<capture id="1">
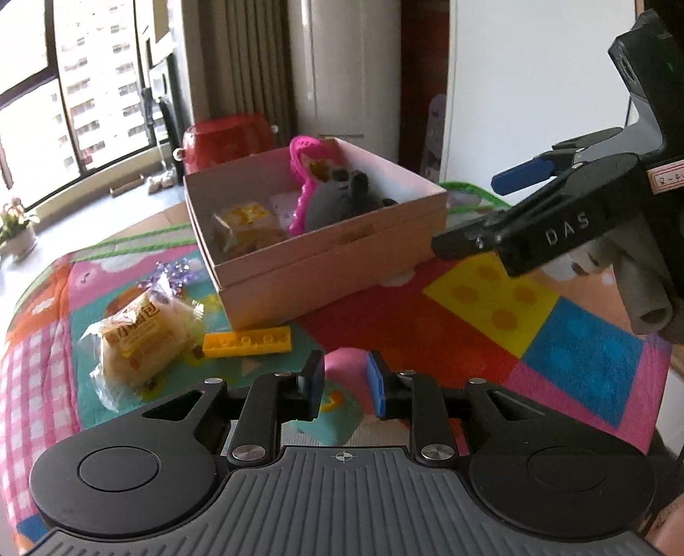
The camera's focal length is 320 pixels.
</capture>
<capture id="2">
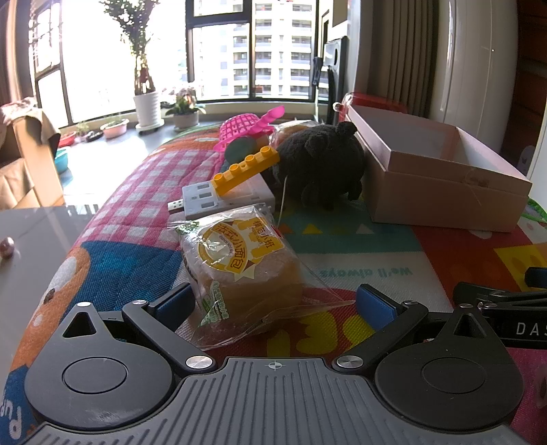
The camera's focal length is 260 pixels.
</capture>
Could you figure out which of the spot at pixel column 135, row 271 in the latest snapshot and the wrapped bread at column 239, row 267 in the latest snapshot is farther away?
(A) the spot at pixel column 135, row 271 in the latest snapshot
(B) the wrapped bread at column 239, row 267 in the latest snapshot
(A)
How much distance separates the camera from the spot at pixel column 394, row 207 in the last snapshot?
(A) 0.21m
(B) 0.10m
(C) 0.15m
(A)
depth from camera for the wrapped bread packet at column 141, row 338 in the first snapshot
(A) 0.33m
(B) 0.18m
(B)
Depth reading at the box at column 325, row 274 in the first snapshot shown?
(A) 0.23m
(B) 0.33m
(A)
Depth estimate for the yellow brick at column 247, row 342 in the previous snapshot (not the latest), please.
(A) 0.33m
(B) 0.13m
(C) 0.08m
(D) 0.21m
(D)
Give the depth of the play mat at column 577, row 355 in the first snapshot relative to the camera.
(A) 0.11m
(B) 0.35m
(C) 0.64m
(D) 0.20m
(D)
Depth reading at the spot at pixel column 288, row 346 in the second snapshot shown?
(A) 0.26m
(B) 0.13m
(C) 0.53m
(B)
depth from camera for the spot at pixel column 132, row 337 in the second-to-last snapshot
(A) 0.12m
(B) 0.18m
(B)
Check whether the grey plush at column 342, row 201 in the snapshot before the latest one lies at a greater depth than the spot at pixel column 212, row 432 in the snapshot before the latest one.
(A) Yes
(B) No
(A)
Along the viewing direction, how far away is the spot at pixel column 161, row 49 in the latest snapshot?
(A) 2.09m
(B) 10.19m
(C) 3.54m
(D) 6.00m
(A)
